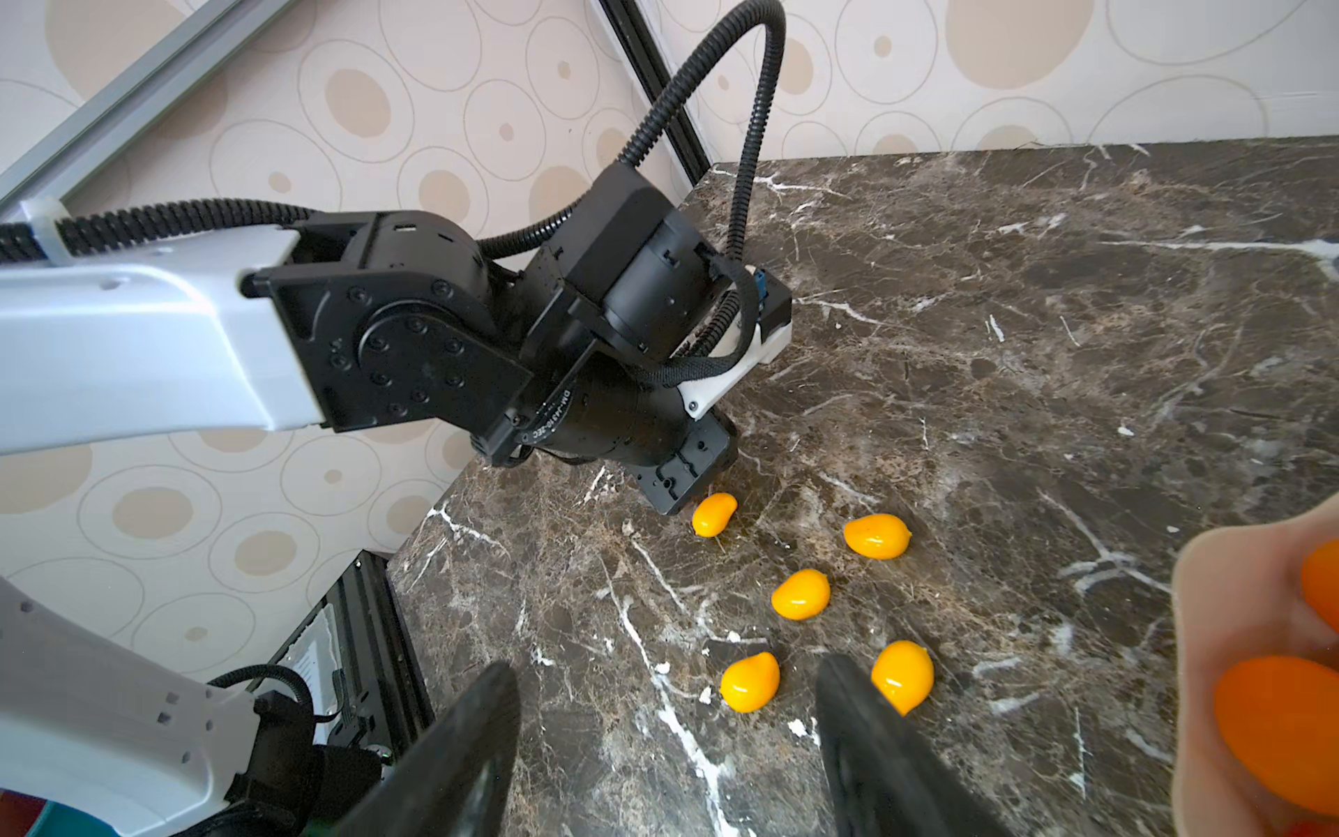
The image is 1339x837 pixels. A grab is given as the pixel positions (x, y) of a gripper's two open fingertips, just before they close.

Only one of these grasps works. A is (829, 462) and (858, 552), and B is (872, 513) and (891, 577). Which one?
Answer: B

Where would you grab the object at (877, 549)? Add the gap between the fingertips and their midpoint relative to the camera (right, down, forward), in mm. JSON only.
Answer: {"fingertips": [[872, 510], [889, 580]], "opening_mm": 45, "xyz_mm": [138, 79, 306]}

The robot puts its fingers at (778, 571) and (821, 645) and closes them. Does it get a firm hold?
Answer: Yes

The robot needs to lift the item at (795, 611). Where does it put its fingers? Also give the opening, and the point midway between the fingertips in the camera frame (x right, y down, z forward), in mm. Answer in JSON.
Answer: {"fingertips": [[789, 570], [826, 635]], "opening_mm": 46, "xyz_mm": [91, 116, 310]}

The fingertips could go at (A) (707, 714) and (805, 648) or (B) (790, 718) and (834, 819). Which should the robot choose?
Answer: A

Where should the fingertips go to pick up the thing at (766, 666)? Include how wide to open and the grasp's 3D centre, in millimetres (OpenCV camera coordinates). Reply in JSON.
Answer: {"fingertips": [[746, 648], [771, 731]], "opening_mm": 47, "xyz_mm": [56, 162, 297]}

